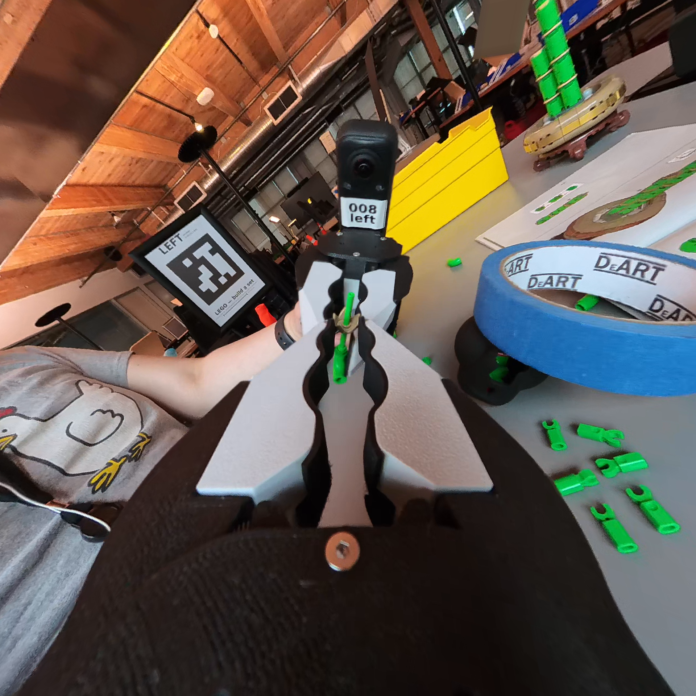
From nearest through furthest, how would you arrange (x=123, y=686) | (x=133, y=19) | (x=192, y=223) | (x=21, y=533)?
(x=123, y=686) → (x=21, y=533) → (x=192, y=223) → (x=133, y=19)

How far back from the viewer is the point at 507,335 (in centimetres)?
12.5

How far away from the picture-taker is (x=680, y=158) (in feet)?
0.74

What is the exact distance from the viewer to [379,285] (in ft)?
0.70

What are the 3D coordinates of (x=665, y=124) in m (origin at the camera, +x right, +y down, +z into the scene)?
(0.309, -0.217, 0.284)

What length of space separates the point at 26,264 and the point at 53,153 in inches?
127.78

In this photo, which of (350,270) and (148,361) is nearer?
(350,270)

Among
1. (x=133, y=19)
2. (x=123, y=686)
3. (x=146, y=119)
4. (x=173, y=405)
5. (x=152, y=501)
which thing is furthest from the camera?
(x=146, y=119)

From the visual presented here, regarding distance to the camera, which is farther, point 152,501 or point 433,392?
point 433,392

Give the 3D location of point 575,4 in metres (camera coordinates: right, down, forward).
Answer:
(1.474, -2.223, 1.892)

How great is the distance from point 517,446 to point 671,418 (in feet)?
0.31

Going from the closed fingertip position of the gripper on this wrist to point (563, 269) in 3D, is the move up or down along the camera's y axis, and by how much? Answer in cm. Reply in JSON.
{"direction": "up", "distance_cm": 3.1}

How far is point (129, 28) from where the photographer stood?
2.08m

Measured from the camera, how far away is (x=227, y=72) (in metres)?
4.68

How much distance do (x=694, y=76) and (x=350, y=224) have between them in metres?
0.44

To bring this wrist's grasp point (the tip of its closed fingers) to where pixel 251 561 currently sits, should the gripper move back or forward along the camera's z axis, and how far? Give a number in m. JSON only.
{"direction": "back", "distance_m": 0.104}

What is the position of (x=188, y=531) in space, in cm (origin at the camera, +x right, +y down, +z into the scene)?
(-3.1, 3.6, 5.7)

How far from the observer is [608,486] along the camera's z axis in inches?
4.40

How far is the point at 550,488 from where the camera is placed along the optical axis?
64 mm

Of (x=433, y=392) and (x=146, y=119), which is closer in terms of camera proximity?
(x=433, y=392)

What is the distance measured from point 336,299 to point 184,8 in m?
3.16

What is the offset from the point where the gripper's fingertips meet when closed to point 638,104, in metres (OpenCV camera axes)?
(0.361, -0.289, 0.208)

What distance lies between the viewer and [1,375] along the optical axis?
0.31 m

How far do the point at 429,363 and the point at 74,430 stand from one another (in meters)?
0.36

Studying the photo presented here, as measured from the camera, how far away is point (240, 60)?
4.63 m

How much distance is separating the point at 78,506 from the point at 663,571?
14.61 inches

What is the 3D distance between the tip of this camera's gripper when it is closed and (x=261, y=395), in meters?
0.07
